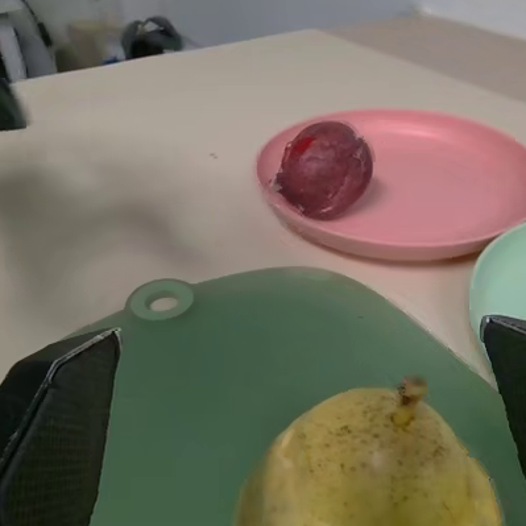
(1) A robot ignoring depth compares the image sizes of the dark red-purple fruit at (324,177) and the yellow fruit at (368,520). Would it underestimate or overestimate the true size of the dark red-purple fruit at (324,177) relative to the yellow fruit at (368,520)?
[1] underestimate
[2] overestimate
Solution: 1
(2) Consider two claims. First: the dark red-purple fruit at (324,177) is farther from the lens than the yellow fruit at (368,520). Second: the yellow fruit at (368,520) is farther from the lens than the dark red-purple fruit at (324,177). Which one is wrong, the second claim or the first claim?
[1] the second claim
[2] the first claim
Solution: 1
(3) If the robot shifts sideways to the camera's left, does it go away from or toward the yellow fruit at (368,520)?
[1] toward
[2] away from
Solution: 2
